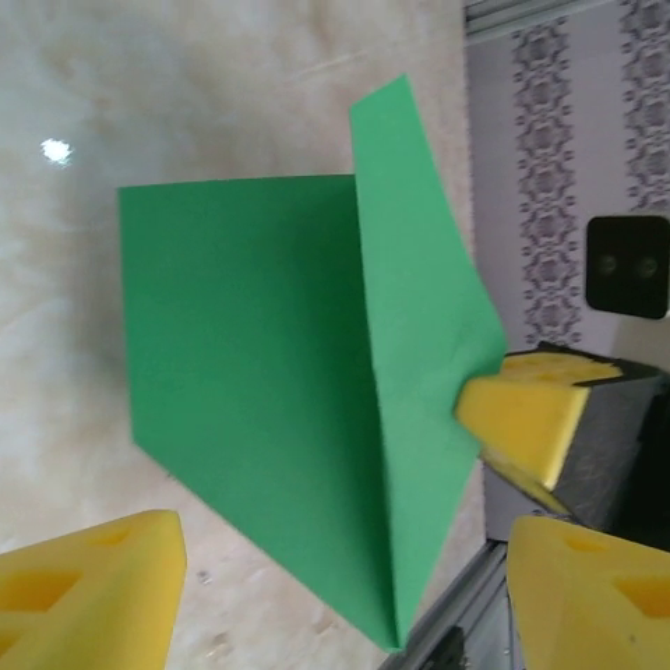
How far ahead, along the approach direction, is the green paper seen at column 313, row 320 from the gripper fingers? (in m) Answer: 0.09 meters
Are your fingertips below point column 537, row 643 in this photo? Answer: no
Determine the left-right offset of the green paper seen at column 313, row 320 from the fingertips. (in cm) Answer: left by 1 centimeter
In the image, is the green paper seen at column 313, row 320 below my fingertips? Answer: no
